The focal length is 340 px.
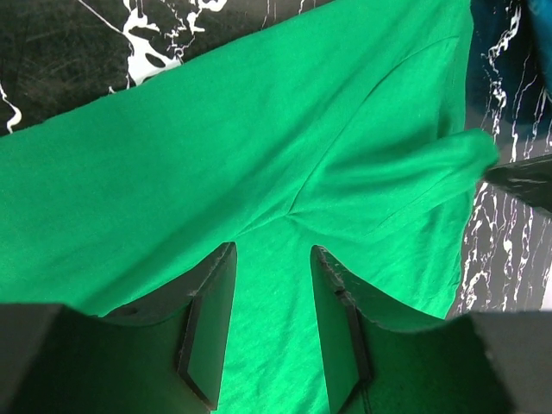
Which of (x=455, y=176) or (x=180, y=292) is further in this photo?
(x=455, y=176)

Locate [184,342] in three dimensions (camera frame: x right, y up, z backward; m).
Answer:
(-0.020, -0.029, -0.072)

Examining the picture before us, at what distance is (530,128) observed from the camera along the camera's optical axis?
40.2 centimetres

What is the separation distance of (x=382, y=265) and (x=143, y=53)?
0.814 ft

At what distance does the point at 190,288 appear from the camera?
0.093 meters

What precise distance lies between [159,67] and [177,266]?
103 mm

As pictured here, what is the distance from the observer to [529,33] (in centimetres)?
34.9

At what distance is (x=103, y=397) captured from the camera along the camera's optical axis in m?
0.045

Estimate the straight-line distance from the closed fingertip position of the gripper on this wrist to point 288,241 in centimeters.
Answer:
8.8

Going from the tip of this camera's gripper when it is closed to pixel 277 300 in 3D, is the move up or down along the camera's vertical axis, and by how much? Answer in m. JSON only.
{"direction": "down", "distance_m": 0.047}

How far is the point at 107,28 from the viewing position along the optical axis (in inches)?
5.93

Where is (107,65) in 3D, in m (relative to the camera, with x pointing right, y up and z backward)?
(-0.079, 0.067, -0.154)

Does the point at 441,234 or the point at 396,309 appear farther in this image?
the point at 441,234

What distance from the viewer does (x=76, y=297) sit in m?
0.166

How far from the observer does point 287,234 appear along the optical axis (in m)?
0.235

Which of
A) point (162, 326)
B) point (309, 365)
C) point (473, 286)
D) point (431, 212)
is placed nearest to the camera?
point (162, 326)

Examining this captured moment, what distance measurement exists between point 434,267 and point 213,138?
0.268 meters

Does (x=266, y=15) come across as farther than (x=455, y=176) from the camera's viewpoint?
No

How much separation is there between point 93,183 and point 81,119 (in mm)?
29

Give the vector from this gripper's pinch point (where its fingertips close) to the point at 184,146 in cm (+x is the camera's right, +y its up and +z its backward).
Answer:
(-4.7, 5.3, -2.8)

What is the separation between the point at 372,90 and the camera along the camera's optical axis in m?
0.236

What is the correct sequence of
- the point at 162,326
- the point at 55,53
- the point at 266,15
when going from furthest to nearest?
1. the point at 266,15
2. the point at 55,53
3. the point at 162,326

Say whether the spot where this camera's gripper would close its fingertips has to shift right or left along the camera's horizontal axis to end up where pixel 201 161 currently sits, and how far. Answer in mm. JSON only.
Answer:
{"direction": "left", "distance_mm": 40}

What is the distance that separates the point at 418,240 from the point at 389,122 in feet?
0.418

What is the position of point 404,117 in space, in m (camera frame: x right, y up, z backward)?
(0.099, 0.072, -0.261)

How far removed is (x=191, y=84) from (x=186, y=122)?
1.9 cm

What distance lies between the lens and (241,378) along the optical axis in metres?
0.244
